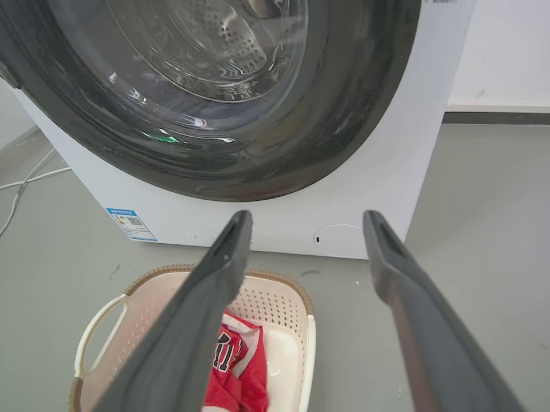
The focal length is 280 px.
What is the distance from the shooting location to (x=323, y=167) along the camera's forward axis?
0.37m

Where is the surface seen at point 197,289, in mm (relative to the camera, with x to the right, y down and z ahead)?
(-22, 24, 83)

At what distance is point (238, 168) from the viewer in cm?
42.2

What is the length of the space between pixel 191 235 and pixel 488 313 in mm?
630

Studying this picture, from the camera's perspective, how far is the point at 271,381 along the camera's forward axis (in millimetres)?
485

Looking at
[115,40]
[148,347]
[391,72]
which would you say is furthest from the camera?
[115,40]

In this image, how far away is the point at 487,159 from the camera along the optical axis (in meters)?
0.78

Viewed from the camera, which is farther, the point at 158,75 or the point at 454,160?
the point at 454,160

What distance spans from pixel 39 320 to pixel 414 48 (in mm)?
870

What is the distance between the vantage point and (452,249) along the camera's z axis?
0.60 m

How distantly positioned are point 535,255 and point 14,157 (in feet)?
5.87

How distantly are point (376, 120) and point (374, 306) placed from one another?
0.39 meters

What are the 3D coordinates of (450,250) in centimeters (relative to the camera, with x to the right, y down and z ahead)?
(39.3, 10.0, 60.0)

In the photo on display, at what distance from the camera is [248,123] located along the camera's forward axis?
0.40 metres

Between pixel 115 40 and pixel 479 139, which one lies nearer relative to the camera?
pixel 115 40

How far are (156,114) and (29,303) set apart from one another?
0.60 meters

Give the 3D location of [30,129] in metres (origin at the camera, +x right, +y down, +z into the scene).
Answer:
(-1.036, -0.328, 1.260)

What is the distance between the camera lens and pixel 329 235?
556 millimetres

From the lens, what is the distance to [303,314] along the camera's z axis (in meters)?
0.42

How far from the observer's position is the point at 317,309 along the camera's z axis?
0.56 meters

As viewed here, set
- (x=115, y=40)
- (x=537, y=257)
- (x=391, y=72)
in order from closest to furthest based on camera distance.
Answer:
(x=391, y=72) → (x=115, y=40) → (x=537, y=257)

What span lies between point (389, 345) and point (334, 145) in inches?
15.12

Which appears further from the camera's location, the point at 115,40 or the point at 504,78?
the point at 504,78
